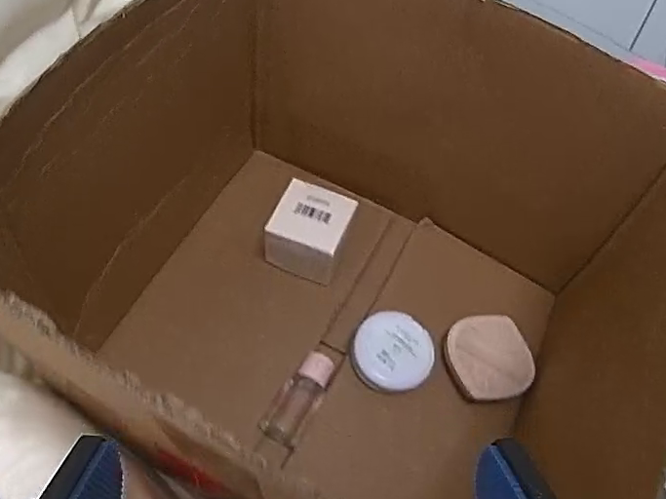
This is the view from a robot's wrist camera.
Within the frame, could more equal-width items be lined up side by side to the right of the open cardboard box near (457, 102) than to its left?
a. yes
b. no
b. no
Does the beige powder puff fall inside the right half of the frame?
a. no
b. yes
b. yes
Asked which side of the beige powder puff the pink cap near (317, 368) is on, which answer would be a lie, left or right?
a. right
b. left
a. right
